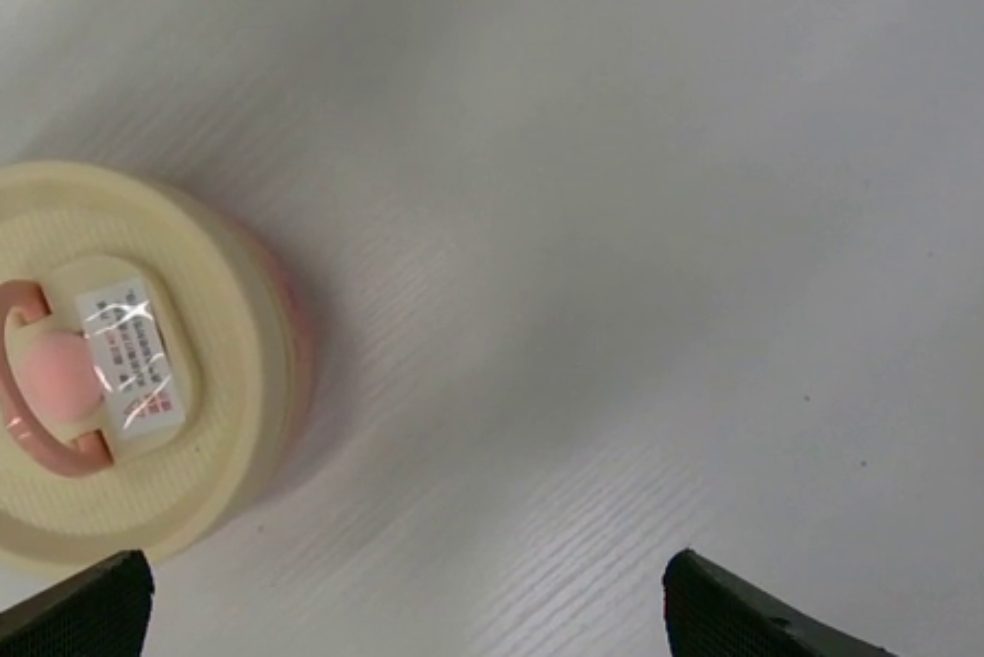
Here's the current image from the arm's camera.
The real-world width of the white label at column 121, row 332 is close to 2.0 centimeters.
A ruler laid along the white label at column 121, row 332 would read about 4.0 centimeters.
